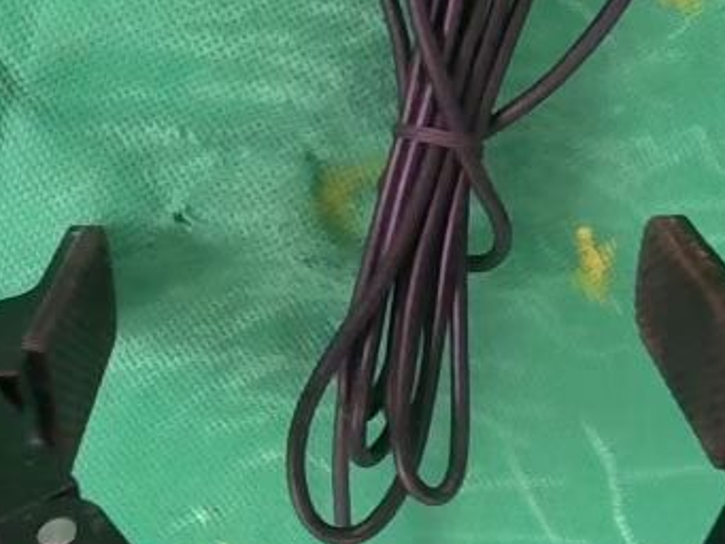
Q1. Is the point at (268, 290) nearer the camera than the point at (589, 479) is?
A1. yes

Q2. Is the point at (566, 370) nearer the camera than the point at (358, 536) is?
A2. no

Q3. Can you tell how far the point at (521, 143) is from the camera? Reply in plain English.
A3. In this image, the depth of the point at (521, 143) is roughly 0.180 m.

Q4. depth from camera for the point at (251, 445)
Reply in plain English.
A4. By my estimate, the point at (251, 445) is 0.185 m from the camera.

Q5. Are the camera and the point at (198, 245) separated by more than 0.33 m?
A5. no

